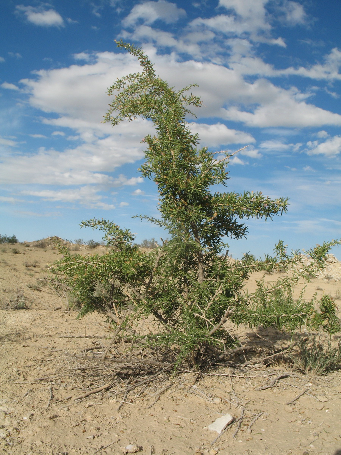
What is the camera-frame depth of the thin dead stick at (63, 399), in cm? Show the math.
Edges: (53, 402), (72, 396)
True size across the view ≈ 22.9 cm
Size in the image = sqrt((72 - 53)^2 + (402 - 396)^2) = 20 px
Focal length ≈ 330 px
Distance from the camera = focal length * true size / size in the image = 330 * 22.9 / 20 = 377.8 cm
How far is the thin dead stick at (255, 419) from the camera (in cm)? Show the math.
Edges: (262, 411), (247, 427)
True size across the view ≈ 22.9 cm
Size in the image = sqrt((262 - 247)^2 + (427 - 411)^2) = 22 px
Distance from the camera = focal length * true size / size in the image = 330 * 22.9 / 22 = 343.5 cm
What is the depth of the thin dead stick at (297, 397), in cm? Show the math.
Edges: (286, 405), (308, 388)
True size across the view ≈ 33.0 cm
Size in the image = sqrt((308 - 286)^2 + (405 - 388)^2) = 28 px
Distance from the camera = focal length * true size / size in the image = 330 * 33.0 / 28 = 388.9 cm
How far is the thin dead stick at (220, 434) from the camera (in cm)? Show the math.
Edges: (227, 427), (211, 444)
True size across the view ≈ 23.6 cm
Size in the image = sqrt((227 - 211)^2 + (444 - 427)^2) = 23 px
Distance from the camera = focal length * true size / size in the image = 330 * 23.6 / 23 = 338.6 cm
